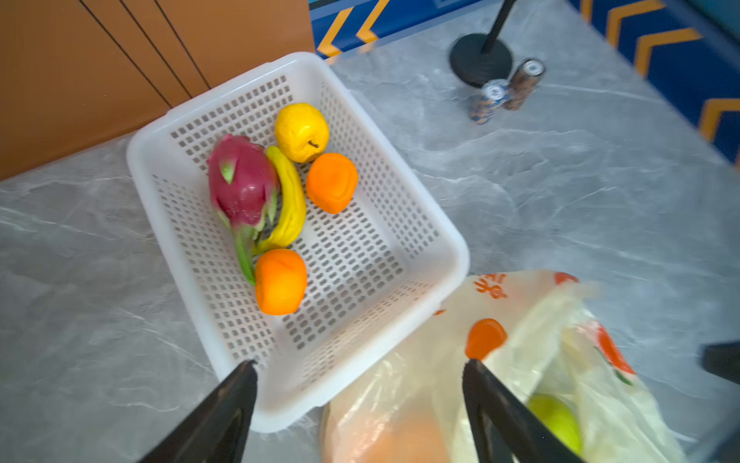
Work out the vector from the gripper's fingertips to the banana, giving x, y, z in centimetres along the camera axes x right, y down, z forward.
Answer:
(-9.9, -4.4, 25.3)
